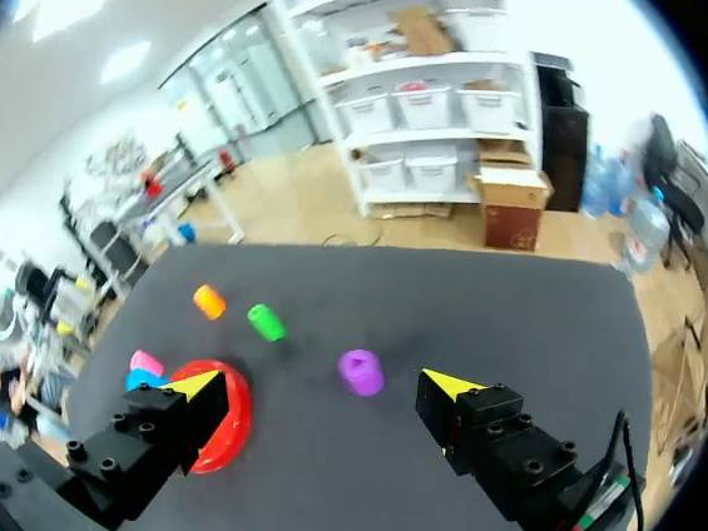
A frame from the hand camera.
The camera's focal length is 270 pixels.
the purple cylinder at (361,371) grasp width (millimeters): 38
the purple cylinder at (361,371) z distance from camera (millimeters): 239
